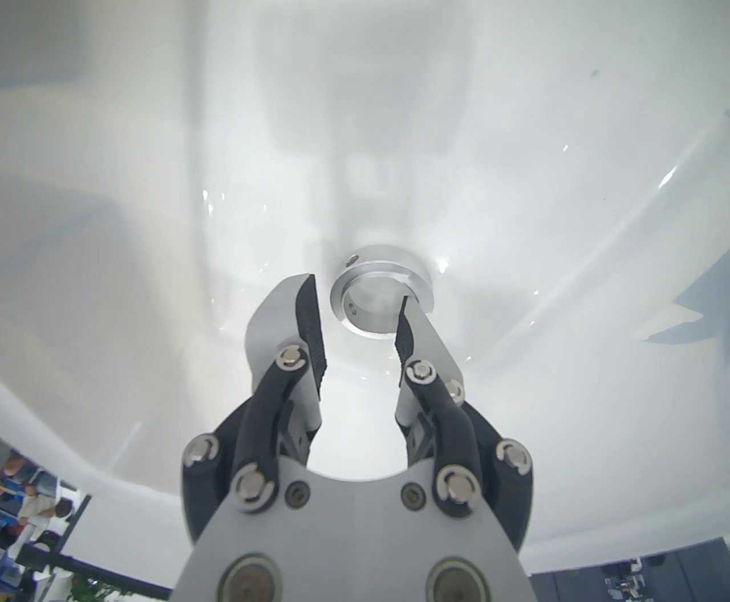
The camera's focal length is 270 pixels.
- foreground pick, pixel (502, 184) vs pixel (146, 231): pixel (502, 184)
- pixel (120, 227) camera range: 133 millimeters
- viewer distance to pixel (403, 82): 87 millimeters
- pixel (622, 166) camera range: 93 millimeters
